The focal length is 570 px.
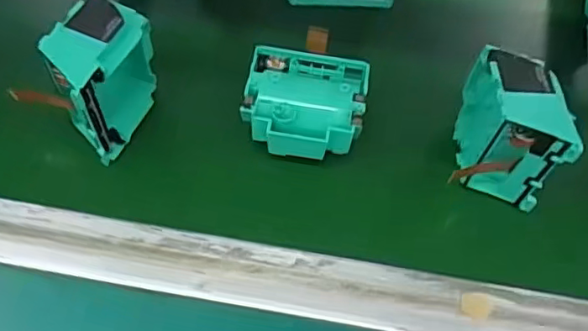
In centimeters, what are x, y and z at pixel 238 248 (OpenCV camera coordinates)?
(-3.2, 4.8, 32.7)

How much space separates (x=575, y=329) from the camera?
0.308 m

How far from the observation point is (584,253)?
0.432 meters

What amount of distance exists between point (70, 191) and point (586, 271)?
0.390 m

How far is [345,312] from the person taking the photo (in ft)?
1.022

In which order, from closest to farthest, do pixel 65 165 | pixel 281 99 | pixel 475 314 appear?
pixel 475 314 → pixel 281 99 → pixel 65 165

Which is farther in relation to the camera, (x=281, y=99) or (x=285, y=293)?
(x=281, y=99)

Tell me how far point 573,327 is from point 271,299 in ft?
0.542

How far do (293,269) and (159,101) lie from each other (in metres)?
0.164

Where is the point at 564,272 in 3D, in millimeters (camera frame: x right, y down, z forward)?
(208, 82, 436)

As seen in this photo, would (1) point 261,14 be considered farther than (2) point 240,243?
Yes

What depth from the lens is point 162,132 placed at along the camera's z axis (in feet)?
1.331

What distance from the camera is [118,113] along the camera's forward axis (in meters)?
0.369

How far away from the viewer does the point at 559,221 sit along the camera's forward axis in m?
0.439

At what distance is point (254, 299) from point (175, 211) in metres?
0.124

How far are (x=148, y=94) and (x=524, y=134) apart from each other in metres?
0.235

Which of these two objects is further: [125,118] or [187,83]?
[187,83]

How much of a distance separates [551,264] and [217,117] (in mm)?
280

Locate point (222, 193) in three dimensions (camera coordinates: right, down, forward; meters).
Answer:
(-0.052, 0.020, 0.408)

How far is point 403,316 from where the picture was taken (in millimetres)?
309

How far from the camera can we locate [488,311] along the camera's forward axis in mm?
312

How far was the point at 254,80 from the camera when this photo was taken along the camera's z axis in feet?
1.142

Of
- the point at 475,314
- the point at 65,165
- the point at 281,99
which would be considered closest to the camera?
the point at 475,314
